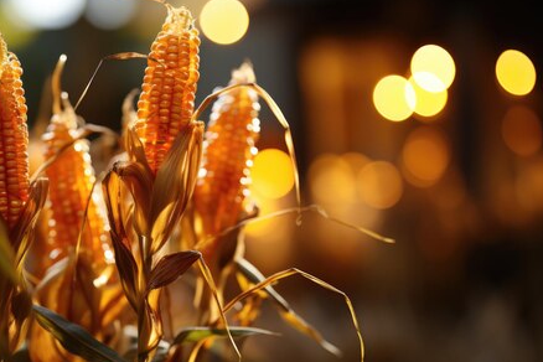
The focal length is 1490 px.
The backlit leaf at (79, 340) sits 46.4 inches from the camera.
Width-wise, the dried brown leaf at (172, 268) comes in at 0.8 inches.
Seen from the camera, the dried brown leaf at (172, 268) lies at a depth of 46.1 inches.
